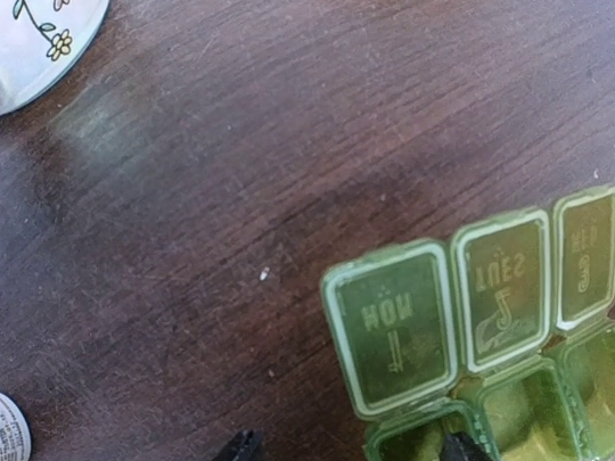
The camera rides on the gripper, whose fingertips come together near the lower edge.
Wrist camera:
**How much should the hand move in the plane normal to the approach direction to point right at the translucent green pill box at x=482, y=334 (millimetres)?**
31 millimeters to the right; 32 millimeters up.

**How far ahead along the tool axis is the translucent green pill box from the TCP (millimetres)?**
10 millimeters.

